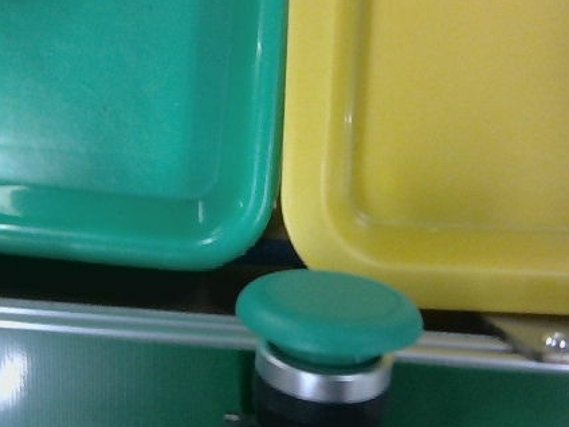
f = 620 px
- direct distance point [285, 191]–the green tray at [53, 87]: 9.2 cm
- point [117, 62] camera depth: 21.9 cm
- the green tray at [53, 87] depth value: 21.9 cm
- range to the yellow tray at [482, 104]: 22.3 cm
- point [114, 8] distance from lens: 21.7 cm
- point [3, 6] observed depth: 21.6 cm
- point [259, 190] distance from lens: 20.2 cm
